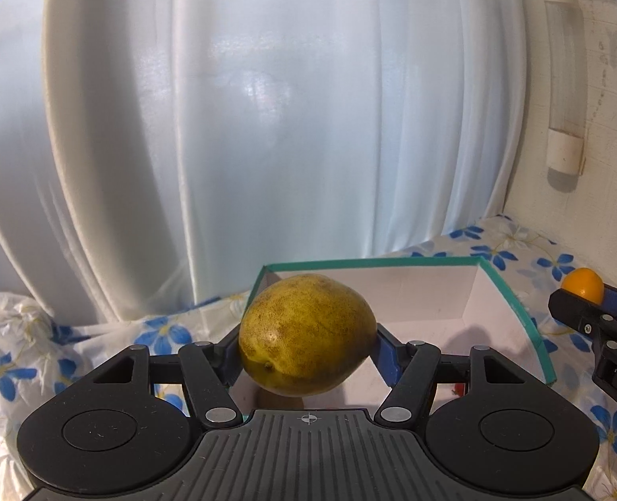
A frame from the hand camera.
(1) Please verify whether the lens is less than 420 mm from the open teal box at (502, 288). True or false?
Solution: true
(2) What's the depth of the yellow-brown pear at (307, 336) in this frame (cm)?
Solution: Close to 10.0 cm.
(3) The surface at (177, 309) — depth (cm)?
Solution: The depth is 43.0 cm.
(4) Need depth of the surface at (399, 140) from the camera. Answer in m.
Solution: Approximately 0.447 m.
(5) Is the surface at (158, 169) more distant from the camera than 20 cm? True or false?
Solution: true
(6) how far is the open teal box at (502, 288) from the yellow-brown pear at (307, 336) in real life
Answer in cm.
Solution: That's roughly 29.4 cm.
